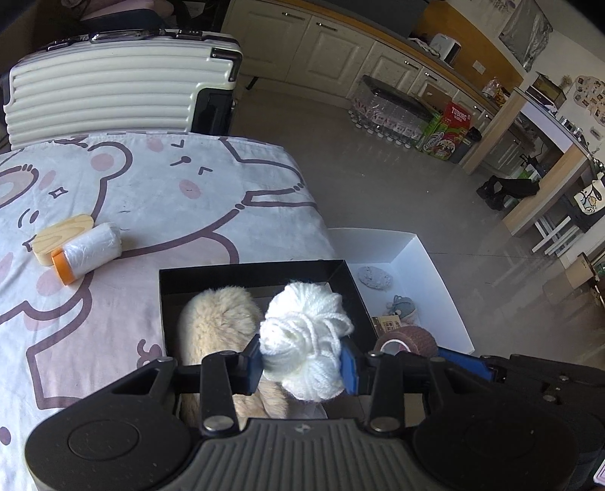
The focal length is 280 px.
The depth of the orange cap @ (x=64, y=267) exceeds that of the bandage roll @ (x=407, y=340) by 4.6 centimeters.
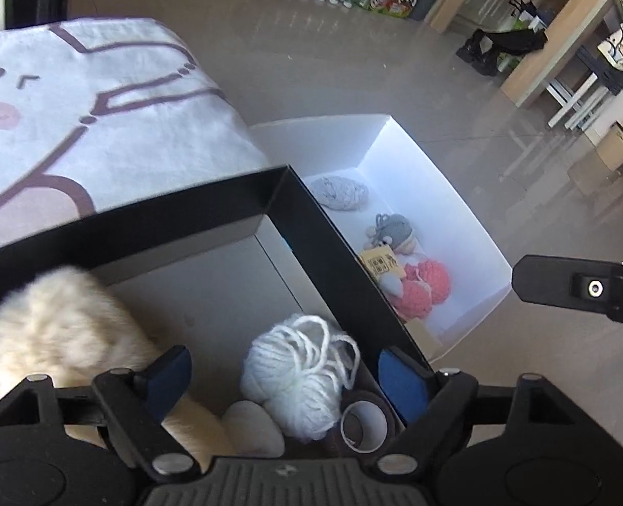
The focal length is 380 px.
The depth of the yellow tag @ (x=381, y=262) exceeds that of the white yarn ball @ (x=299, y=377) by 33.4 centimeters.
